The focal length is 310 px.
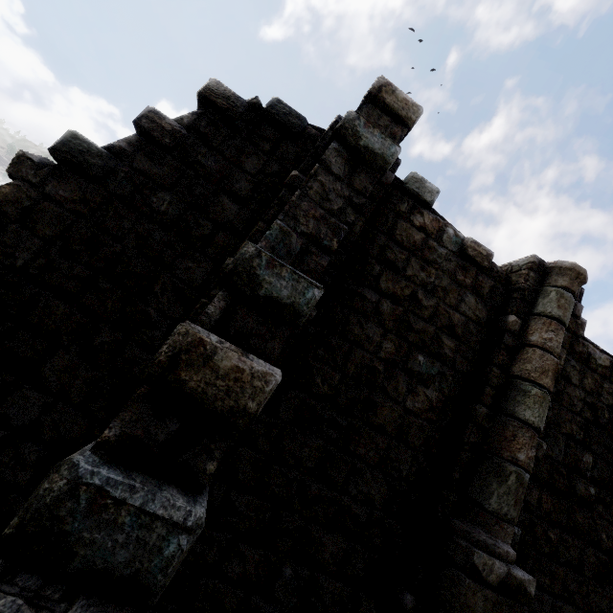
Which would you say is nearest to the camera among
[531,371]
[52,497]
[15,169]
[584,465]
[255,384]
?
[52,497]

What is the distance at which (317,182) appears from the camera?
11.8ft

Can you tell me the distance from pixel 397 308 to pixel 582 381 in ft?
13.1

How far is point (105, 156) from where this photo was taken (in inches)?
157

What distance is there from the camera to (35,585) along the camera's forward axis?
1431 millimetres

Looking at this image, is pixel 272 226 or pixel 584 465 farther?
pixel 584 465

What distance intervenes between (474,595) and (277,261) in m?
4.47

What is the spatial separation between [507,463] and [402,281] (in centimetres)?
298

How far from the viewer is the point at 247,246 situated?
276 centimetres

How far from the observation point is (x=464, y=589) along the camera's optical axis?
11.7ft

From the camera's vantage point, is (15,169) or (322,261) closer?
(322,261)

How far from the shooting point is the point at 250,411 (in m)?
2.08

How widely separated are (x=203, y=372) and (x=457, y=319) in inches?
179

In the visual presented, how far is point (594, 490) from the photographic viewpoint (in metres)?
5.33

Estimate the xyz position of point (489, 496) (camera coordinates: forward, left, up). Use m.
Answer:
(4.16, -2.49, -2.58)

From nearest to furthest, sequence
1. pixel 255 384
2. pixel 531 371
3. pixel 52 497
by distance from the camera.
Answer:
pixel 52 497, pixel 255 384, pixel 531 371

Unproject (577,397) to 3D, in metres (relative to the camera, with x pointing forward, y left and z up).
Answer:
(5.61, -4.95, -1.66)

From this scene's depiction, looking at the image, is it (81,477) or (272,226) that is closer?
(81,477)

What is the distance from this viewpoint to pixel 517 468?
14.0ft

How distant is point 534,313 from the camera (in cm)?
523

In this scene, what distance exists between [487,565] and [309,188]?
16.3ft

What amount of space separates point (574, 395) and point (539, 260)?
8.35 feet

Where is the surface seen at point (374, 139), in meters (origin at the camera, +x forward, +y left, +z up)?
(3.88, -0.85, 2.11)
